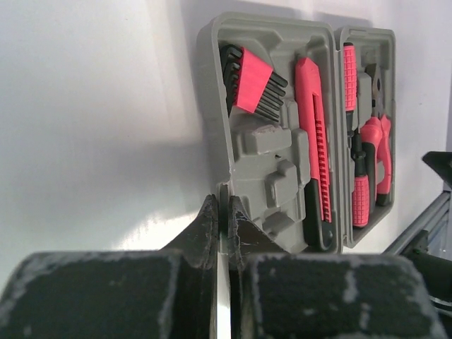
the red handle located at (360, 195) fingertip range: 175 millimetres.
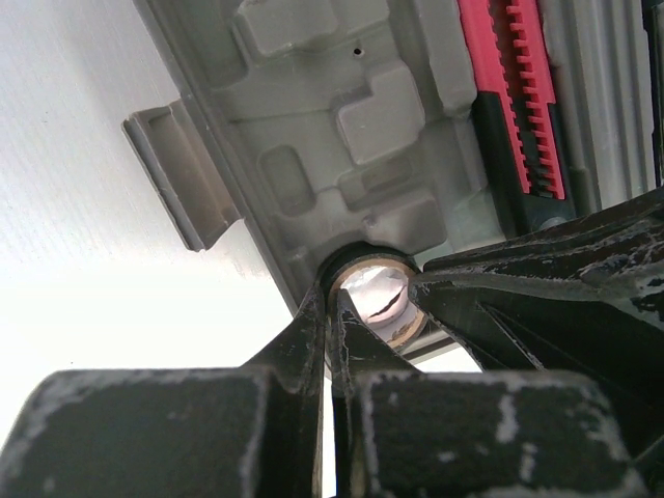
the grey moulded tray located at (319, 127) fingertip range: 61 millimetres.
